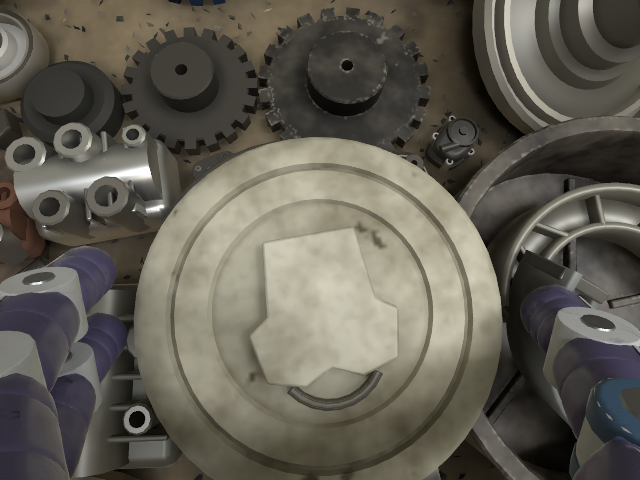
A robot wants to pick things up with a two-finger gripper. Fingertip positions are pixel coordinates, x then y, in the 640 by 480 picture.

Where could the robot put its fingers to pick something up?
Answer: [[138, 104], [235, 62]]

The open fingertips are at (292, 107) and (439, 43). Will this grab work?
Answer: No

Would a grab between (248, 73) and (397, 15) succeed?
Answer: No

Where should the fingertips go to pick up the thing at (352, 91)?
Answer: [[286, 69], [404, 90]]

